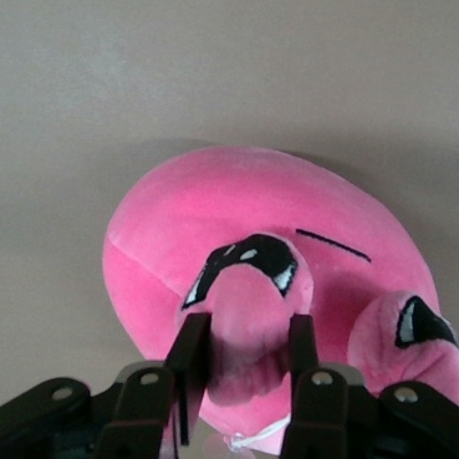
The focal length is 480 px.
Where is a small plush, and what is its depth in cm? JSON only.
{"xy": [255, 238], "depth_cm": 17.3}
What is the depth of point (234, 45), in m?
0.313
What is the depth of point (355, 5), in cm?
31.3
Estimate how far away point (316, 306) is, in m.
0.186
